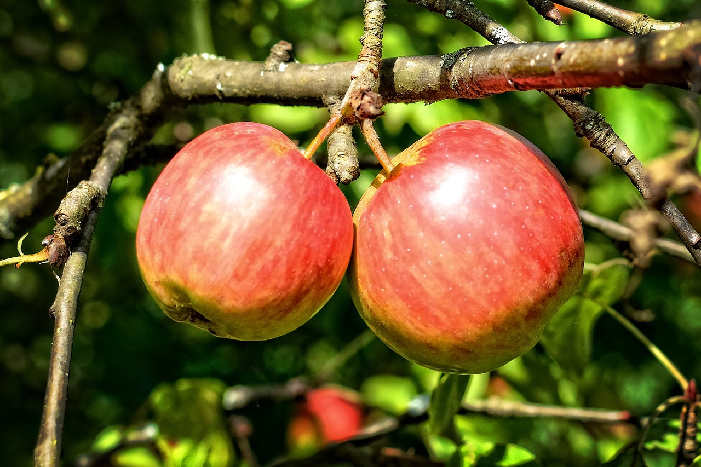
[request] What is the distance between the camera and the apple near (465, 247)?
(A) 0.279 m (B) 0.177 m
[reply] (A)
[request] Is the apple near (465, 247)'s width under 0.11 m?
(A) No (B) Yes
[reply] (B)
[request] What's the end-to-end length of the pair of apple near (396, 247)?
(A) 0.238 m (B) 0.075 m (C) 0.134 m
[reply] (C)
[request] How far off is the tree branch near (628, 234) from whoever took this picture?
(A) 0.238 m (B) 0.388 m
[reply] (B)
